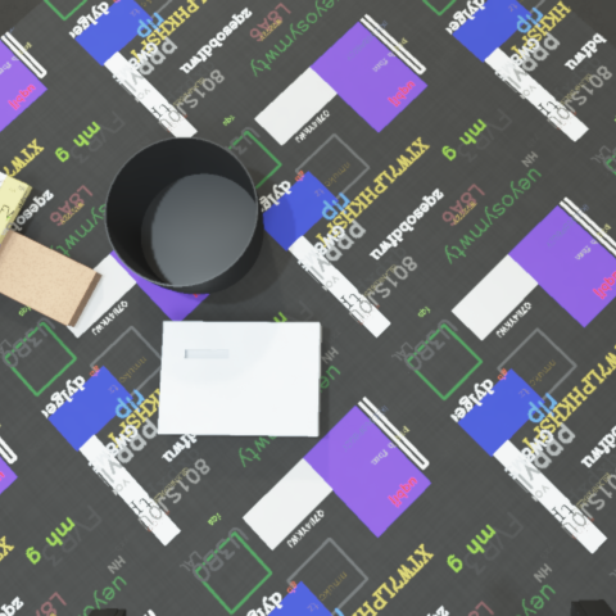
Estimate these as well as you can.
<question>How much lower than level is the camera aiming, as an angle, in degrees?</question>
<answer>80</answer>
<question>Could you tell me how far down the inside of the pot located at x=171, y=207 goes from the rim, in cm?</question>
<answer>5.8</answer>
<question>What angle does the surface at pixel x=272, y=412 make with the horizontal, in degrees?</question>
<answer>0</answer>
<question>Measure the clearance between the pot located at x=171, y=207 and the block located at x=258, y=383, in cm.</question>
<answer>1.9</answer>
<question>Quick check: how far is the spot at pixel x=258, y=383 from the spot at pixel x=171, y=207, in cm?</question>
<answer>15.1</answer>
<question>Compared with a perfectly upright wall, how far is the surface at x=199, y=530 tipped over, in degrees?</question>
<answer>90</answer>
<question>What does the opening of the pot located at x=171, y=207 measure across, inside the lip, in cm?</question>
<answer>10.0</answer>
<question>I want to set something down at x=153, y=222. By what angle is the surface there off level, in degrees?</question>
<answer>0</answer>
